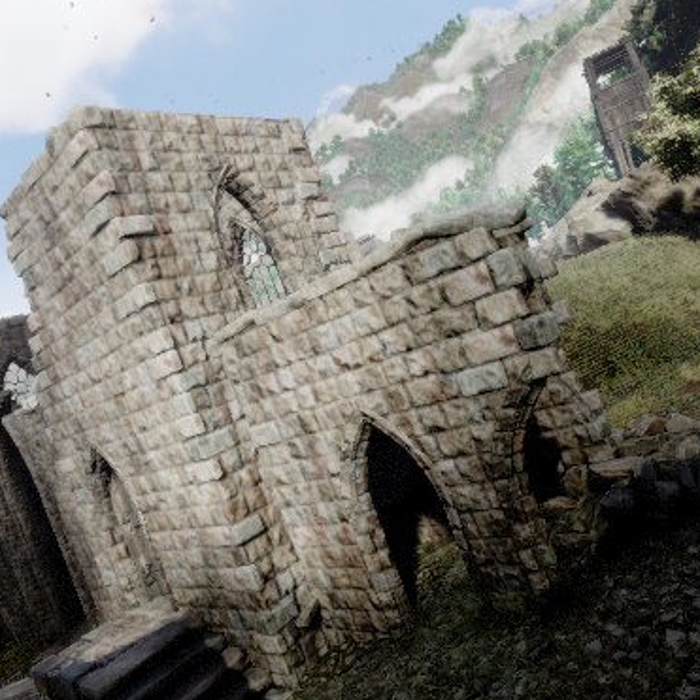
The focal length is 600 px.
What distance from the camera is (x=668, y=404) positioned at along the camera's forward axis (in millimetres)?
12499

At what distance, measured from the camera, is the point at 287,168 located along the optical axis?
14.2 metres

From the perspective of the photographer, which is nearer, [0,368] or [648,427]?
[648,427]

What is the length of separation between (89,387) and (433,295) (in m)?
8.07

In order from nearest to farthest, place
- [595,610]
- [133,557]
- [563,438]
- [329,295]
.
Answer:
[595,610] → [329,295] → [563,438] → [133,557]

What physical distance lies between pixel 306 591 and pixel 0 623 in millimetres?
14344

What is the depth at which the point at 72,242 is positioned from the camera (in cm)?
1160

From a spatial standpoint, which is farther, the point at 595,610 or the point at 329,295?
the point at 329,295

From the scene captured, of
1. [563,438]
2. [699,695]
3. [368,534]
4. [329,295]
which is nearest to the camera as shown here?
[699,695]

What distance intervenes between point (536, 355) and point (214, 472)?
590cm

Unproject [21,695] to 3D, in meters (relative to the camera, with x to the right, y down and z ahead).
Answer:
(-2.21, 2.32, 3.87)

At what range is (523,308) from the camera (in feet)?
25.2

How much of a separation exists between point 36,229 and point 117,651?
882 cm

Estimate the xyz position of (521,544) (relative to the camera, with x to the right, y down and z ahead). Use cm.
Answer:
(232, 267, 836)

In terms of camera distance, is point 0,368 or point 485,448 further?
point 0,368

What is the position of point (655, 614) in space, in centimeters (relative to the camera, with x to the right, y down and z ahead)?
(357, 312, 727)

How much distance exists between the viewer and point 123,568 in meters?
13.7

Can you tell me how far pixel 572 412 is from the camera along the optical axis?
10918 mm

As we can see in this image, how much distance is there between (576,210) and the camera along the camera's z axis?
3849 cm

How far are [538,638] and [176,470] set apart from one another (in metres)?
6.81

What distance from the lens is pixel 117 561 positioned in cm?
1371

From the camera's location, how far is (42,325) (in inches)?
520

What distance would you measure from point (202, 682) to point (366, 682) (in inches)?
126
